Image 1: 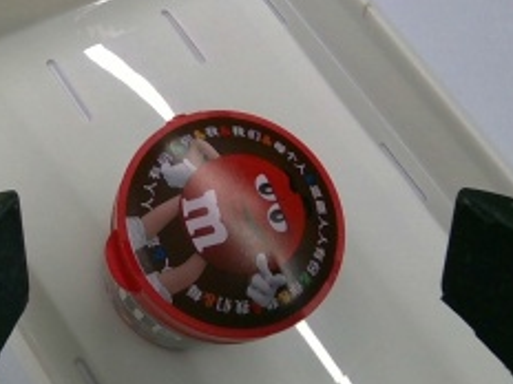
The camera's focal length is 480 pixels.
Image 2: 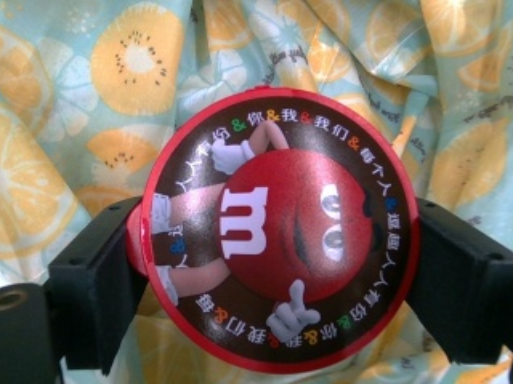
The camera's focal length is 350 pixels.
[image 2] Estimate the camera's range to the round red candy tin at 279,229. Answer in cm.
7.9cm
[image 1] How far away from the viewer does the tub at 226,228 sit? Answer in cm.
12.6cm
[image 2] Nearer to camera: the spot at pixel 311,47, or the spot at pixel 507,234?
The spot at pixel 507,234
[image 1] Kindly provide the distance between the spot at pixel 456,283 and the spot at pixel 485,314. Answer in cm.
0.8cm
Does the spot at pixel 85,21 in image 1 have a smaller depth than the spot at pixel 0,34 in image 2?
No
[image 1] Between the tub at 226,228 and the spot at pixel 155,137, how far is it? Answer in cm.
3.2cm
